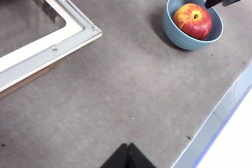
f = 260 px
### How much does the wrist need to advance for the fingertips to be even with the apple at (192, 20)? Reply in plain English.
Estimated 15.1 in.

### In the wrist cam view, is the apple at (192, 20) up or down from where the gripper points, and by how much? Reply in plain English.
Nudge it 1.7 in up.

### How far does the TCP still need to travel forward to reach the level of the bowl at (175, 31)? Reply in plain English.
14.5 in from the fingertips.

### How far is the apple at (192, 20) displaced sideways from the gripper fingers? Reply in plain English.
Probably 4.6 in to the right.

